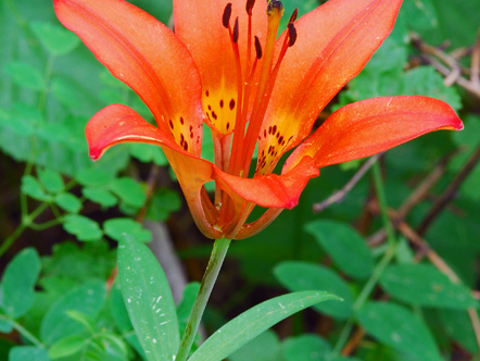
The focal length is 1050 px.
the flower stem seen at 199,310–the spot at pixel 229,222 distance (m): 0.019
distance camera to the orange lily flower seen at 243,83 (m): 0.223
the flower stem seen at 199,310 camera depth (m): 0.213
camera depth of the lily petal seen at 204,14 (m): 0.223
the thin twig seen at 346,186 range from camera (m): 0.305
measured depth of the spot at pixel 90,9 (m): 0.207
